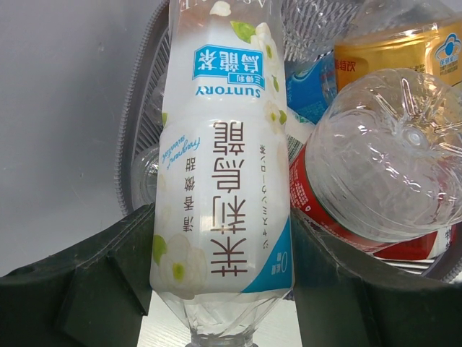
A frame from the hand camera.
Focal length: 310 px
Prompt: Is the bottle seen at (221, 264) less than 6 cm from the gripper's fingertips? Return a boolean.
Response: true

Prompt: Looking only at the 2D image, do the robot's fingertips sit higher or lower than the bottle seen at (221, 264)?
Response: higher

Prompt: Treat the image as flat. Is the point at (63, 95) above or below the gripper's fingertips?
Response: above

